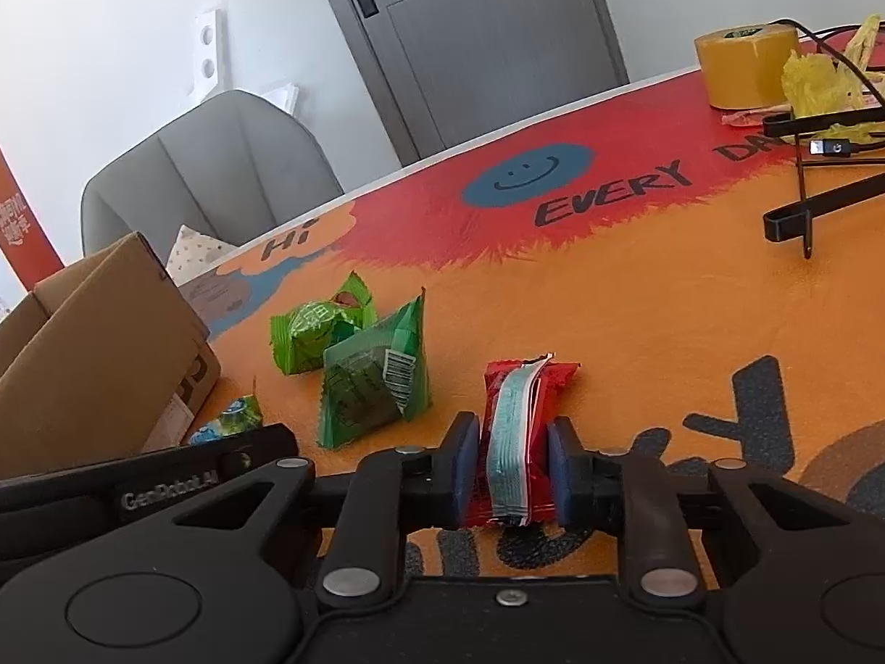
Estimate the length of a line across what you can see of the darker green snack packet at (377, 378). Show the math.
True size ≈ 3.7 cm
Edges: (352, 336), (401, 418)
Apparent size = √((401 − 352)² + (418 − 336)²) = 96 px
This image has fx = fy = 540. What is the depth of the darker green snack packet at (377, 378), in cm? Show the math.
Depth = focal length × true size ÷ apparent size = 540 × 3.7 ÷ 96 = 20.8 cm
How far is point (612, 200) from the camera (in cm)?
29.9
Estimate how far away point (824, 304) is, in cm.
17.8
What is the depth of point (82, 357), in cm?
18.7
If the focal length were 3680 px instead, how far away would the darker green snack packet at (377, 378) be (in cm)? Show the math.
Depth = focal length × true size ÷ apparent size = 3680 × 3.7 ÷ 96 = 141.8 cm
